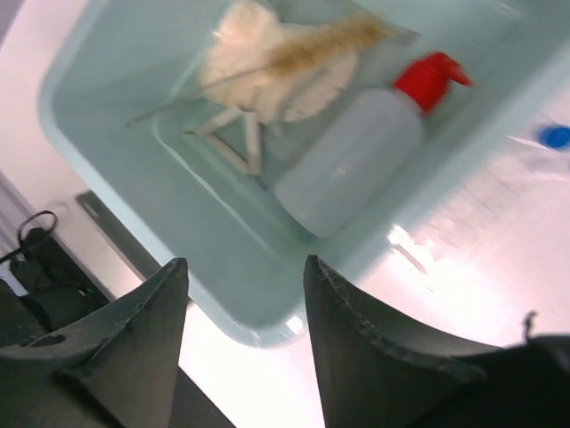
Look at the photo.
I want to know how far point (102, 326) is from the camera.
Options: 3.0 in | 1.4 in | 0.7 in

3.0 in

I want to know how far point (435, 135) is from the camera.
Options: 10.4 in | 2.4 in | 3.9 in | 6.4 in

10.4 in

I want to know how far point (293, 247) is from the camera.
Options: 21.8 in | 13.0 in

13.0 in

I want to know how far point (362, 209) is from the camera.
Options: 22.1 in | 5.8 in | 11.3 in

11.3 in

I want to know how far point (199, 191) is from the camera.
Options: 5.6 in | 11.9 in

11.9 in

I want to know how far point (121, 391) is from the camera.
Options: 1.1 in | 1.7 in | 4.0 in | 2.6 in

2.6 in

